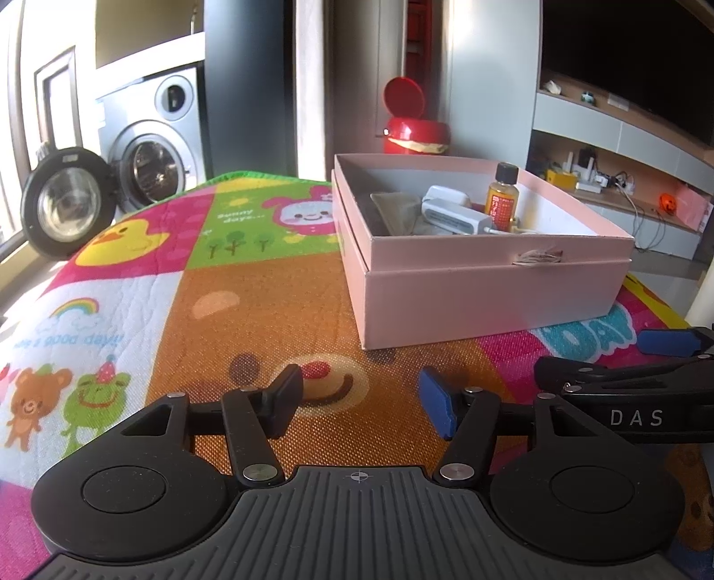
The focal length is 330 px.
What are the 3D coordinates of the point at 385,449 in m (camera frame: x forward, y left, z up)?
(0.136, -0.012, -0.069)

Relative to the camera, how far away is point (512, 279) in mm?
172

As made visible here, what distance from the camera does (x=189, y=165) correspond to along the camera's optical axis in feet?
3.76

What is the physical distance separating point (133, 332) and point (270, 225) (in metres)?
0.18

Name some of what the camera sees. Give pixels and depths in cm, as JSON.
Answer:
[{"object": "black cap", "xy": [507, 174], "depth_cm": 25.9}, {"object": "play mat", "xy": [134, 277], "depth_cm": 24.8}, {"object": "pink box", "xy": [491, 299], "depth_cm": 17.9}, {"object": "white charger", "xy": [451, 214], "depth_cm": 25.7}]

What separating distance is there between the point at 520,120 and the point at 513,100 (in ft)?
0.35

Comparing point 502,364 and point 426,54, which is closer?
point 502,364

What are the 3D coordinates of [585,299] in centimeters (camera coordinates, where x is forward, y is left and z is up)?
(19.4, -16.0, -0.4)

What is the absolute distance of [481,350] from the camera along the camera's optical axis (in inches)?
7.41

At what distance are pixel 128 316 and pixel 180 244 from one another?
11.4cm

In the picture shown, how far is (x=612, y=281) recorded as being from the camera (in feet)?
0.62

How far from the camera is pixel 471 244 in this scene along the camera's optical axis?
0.520 ft

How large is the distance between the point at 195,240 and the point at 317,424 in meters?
0.24

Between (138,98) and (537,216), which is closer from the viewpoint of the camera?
(537,216)

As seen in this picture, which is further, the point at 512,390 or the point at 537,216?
the point at 537,216

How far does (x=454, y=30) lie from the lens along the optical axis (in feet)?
3.71

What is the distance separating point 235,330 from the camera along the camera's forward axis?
200mm

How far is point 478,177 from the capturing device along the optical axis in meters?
0.34
